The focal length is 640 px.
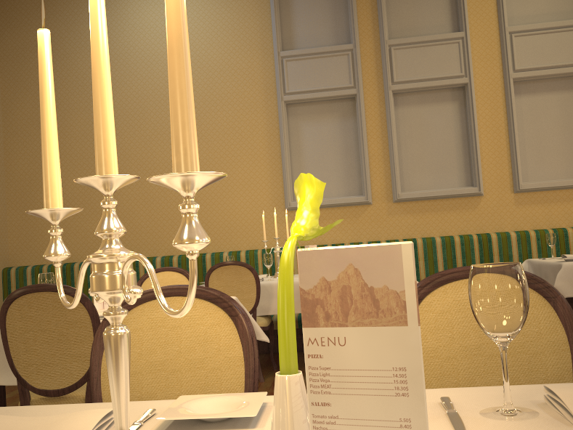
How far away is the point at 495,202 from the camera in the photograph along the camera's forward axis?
6.99m

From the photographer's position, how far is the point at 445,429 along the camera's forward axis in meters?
0.93

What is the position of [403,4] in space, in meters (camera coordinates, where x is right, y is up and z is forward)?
(1.30, 2.34, 7.24)

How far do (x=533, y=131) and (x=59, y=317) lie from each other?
19.2ft

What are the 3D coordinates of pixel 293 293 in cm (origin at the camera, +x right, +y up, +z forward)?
(1, -9, 76)

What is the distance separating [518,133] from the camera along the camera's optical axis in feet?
23.2

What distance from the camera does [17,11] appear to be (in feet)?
24.8

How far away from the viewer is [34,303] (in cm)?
262

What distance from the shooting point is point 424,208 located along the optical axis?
705 centimetres

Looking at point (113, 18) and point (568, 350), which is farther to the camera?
point (113, 18)

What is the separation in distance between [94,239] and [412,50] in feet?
13.6

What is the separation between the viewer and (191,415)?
1.01 m

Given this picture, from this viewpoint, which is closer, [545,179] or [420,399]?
[420,399]

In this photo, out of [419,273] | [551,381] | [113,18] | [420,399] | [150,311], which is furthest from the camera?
[113,18]

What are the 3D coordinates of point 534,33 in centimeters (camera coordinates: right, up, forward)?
(264, 193, 697)

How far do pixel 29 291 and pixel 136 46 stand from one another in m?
5.37

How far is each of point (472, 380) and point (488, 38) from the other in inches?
246

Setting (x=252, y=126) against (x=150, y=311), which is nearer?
(x=150, y=311)

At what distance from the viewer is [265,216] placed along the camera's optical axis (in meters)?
7.20

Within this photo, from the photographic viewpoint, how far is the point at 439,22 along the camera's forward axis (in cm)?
720

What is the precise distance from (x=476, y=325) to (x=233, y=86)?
6.07 m

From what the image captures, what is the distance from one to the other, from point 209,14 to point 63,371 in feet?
18.2

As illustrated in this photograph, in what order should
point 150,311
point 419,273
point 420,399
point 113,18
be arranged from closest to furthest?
point 420,399 → point 150,311 → point 419,273 → point 113,18
